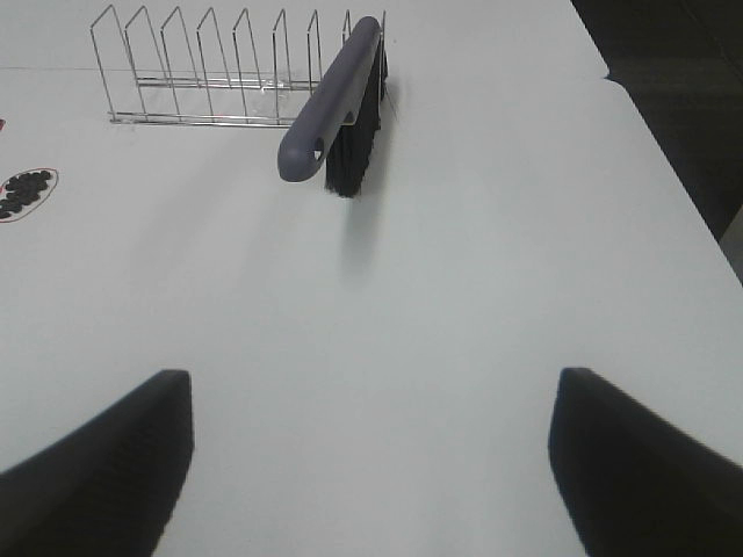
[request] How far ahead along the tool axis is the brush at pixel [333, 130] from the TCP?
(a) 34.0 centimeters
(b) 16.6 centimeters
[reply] (a) 34.0 centimeters
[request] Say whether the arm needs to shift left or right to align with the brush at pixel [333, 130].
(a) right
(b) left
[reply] (b) left
